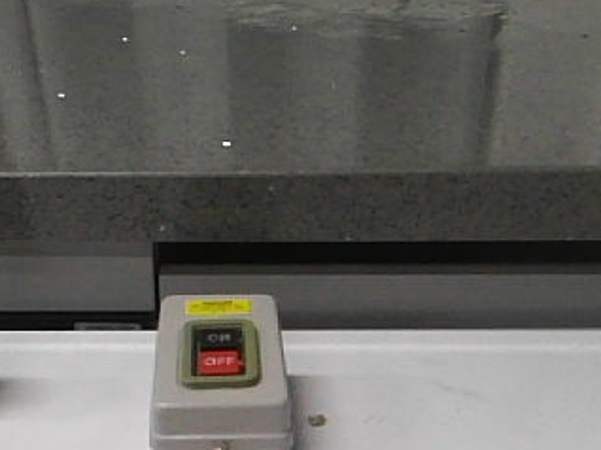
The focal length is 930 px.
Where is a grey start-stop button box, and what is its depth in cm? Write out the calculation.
Location: (220, 396)
Edges: (154, 396), (288, 396)
Size in the image = 288 - 154 = 134 px
True size ~ 5.4 cm
Depth = focal length * true size / size in the image = 930 * 5.4 / 134 = 37.5 cm
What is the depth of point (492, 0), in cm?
91.0
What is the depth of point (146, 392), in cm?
47.5
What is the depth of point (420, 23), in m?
0.824
